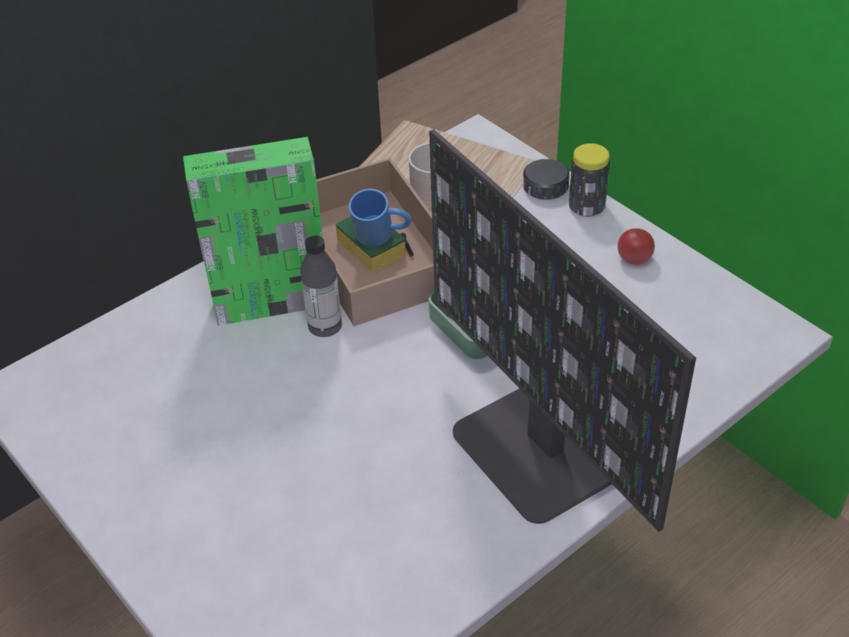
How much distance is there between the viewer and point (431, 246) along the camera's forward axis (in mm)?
2058

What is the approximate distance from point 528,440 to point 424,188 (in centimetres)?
58.5

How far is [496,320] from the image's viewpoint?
5.426 feet

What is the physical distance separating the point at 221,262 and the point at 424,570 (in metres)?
0.594

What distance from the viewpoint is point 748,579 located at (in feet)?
7.874

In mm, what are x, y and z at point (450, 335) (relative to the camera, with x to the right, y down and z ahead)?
(42, 28, 1901)

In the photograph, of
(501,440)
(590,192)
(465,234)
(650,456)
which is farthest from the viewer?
(590,192)

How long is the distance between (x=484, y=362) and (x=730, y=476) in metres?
0.962

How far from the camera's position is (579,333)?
1.464m

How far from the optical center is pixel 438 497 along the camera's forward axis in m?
1.682

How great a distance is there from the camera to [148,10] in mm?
2122

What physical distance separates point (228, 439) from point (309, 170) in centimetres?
42.2

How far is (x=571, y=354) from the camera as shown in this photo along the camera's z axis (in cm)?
150.5

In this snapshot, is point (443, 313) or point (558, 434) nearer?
point (558, 434)

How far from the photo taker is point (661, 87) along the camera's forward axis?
2273 millimetres

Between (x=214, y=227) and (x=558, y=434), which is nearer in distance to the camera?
(x=558, y=434)

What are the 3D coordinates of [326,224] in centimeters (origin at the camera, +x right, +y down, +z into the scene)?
(-17.6, -16.8, 211.4)
